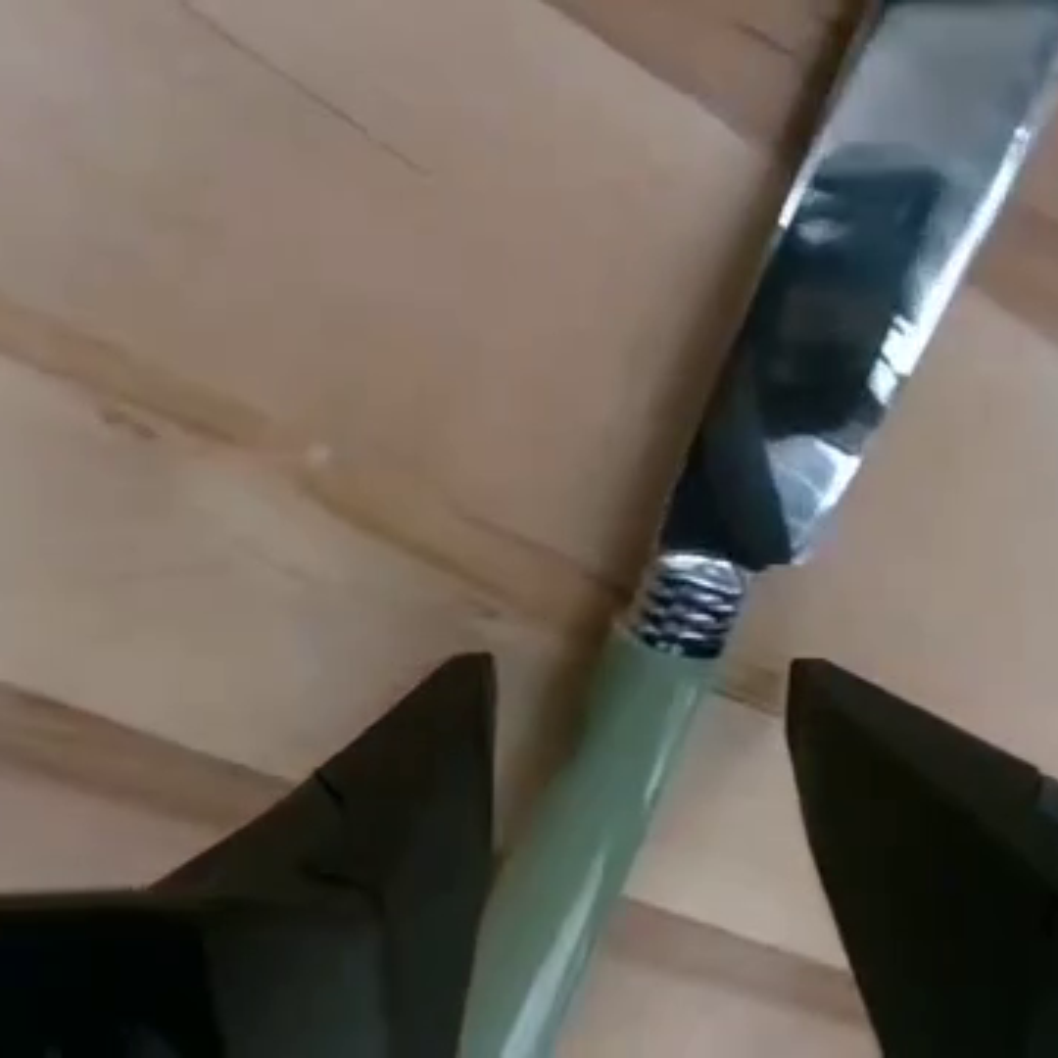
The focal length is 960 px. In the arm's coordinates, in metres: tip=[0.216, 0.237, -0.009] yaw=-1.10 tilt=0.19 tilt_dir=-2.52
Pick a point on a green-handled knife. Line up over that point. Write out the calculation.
Green-handled knife: pixel (792, 386)
Where the gripper would land: (666, 689)
Offset right in the picture ≈ 0.009 m
Offset up in the picture ≈ 0.038 m
Picture right, in the arm's axes = (cos(yaw), sin(yaw)) = (cos(-1.10), sin(-1.10)) = (0.454, -0.891)
Picture up, in the arm's axes = (-sin(yaw), cos(yaw)) = (0.891, 0.454)
Move = offset right × picture right + offset up × picture up = 0.009 × (0.454, -0.891) + 0.038 × (0.891, 0.454) = (0.038, 0.009) m
Goal = tip + move = (0.216, 0.237) + (0.038, 0.009) = (0.254, 0.246) m
Length of the move = √(0.038² + 0.009²) = 0.039 m
Lined up already (within 0.02 m)? 0.039 ≥ 0.02, so no
